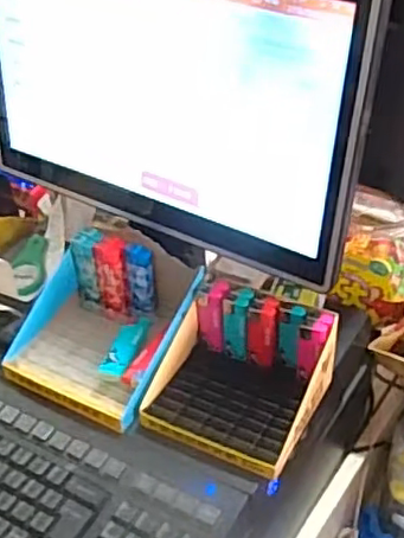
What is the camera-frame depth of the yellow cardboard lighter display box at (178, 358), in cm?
60.5
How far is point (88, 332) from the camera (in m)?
0.609
